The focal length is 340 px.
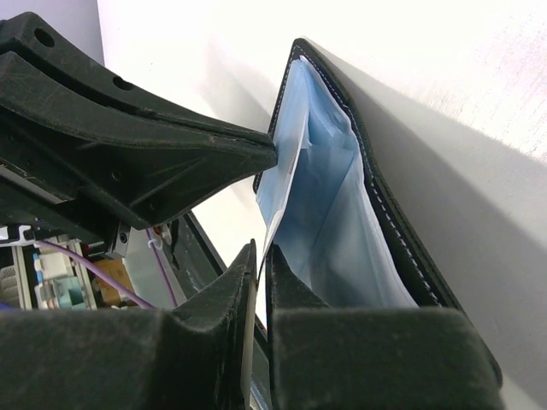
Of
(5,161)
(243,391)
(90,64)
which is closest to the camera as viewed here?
(243,391)

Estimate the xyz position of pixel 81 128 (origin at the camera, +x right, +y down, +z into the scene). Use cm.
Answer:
(-7.5, -3.0, 12.8)

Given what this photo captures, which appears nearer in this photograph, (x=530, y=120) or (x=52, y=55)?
(x=530, y=120)

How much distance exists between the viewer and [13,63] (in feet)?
0.387

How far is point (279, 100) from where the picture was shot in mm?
176

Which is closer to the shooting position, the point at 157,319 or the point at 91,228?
the point at 157,319

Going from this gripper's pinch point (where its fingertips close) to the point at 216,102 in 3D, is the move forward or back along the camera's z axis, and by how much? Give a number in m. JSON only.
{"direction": "forward", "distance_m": 0.103}

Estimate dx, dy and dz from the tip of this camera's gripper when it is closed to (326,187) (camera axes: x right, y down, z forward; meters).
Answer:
(0.029, -0.028, 0.003)

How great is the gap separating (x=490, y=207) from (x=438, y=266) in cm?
3.2

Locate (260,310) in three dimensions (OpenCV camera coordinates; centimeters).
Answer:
(-0.4, 2.4, 7.7)

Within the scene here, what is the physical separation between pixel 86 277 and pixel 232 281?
2.557 meters

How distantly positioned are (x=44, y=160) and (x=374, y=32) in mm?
139

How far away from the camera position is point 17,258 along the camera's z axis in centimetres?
225.3

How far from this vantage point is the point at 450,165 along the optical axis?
0.116 meters

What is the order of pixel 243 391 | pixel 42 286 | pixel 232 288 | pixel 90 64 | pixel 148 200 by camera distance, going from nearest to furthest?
pixel 243 391, pixel 232 288, pixel 90 64, pixel 148 200, pixel 42 286

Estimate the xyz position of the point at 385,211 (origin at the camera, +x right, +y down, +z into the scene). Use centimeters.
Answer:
(4.1, 0.2, 12.5)

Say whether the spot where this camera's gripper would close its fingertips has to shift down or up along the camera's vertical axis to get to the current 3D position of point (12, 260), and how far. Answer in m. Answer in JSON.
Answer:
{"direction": "down", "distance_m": 0.350}

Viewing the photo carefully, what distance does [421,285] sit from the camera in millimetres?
113

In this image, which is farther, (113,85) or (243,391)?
(113,85)

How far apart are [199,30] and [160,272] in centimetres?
43.0

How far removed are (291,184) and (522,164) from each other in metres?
0.093

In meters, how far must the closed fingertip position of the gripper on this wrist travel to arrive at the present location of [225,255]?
0.167

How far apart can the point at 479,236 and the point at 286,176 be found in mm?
88

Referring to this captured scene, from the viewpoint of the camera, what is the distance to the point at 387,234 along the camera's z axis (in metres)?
0.124

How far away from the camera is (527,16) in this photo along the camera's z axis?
0.089 meters

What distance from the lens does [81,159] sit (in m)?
0.143

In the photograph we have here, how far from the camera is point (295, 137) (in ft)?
0.530
